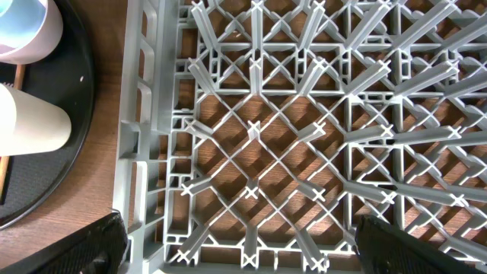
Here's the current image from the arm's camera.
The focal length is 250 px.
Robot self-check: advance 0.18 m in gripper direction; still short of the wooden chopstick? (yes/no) Yes.
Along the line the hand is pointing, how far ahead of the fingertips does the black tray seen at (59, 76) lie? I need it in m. 0.248 m.
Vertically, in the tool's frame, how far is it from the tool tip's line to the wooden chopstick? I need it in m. Up: 0.021 m.
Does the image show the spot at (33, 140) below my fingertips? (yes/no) No.
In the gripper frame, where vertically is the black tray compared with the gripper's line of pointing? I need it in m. Up: 0.010 m.
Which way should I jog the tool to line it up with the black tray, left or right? Left.
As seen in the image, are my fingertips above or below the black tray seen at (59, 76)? Below.
